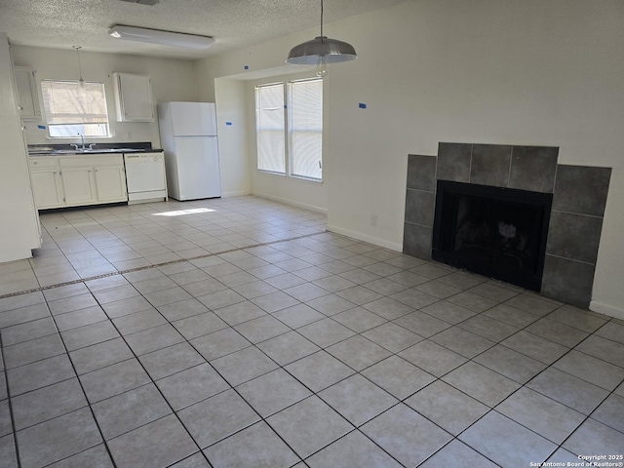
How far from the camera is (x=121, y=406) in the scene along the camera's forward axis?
6.67ft

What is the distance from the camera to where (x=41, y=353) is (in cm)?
251

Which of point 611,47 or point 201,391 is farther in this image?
point 611,47

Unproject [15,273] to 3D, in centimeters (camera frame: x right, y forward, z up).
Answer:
(-277, 386, -37)

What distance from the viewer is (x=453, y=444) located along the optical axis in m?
1.78

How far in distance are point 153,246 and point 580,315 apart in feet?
13.6

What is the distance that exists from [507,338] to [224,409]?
181 cm

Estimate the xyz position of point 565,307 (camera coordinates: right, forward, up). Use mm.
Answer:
(1909, 3119, -555)

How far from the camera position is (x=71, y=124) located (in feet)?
22.2

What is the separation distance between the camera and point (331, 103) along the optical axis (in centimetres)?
493

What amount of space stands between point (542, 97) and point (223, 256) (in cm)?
319

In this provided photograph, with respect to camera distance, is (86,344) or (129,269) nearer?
(86,344)

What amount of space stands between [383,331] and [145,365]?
1489mm

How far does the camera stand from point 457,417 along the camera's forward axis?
195cm

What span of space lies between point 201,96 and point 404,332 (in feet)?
21.8

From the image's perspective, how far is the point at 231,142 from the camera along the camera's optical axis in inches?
301

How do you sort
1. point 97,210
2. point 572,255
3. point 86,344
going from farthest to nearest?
point 97,210 → point 572,255 → point 86,344

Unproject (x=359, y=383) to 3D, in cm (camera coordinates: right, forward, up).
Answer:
(25, 220, -80)

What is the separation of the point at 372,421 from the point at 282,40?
16.6ft

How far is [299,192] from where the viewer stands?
680 cm

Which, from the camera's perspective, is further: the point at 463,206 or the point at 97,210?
the point at 97,210

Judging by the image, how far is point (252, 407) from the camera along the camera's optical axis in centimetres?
202

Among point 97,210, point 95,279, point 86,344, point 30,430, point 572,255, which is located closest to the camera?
point 30,430
